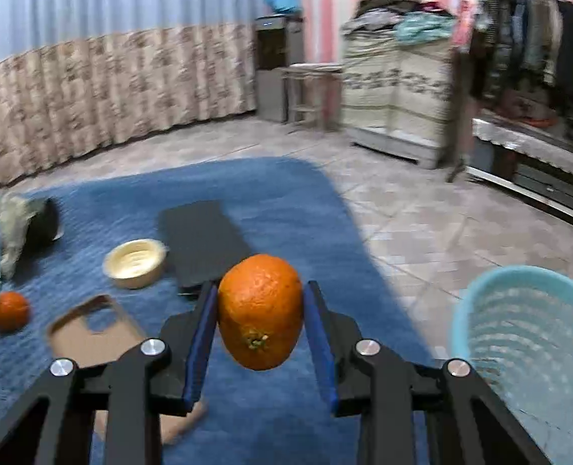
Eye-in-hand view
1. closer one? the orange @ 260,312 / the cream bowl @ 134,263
The orange.
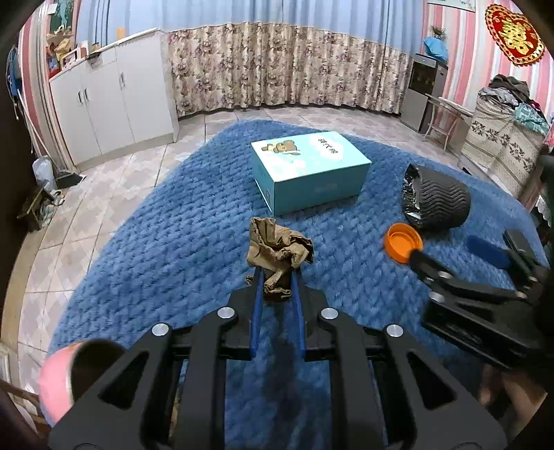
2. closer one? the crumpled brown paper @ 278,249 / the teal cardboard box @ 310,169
The crumpled brown paper.
